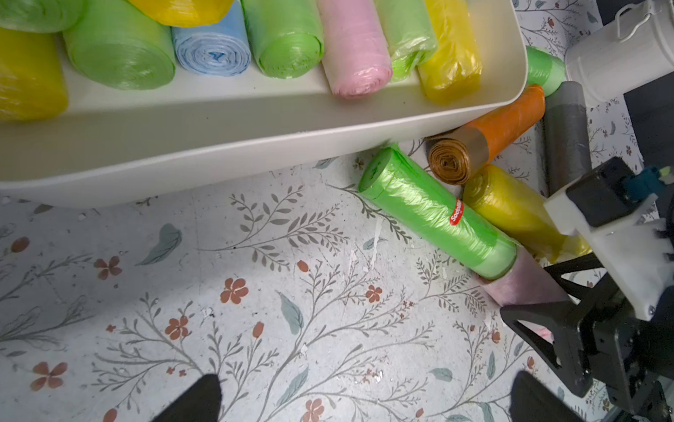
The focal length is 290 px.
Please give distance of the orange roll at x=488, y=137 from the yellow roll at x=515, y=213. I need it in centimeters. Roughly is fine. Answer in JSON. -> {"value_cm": 7}
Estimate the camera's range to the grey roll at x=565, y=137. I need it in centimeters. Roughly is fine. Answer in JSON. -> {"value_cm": 32}
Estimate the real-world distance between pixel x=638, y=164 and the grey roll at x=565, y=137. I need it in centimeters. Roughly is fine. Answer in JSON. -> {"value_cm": 27}
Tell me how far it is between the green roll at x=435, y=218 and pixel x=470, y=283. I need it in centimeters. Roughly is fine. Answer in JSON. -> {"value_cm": 10}
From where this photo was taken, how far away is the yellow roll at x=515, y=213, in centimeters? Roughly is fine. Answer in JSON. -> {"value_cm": 25}
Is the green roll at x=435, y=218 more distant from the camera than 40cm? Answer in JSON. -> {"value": false}
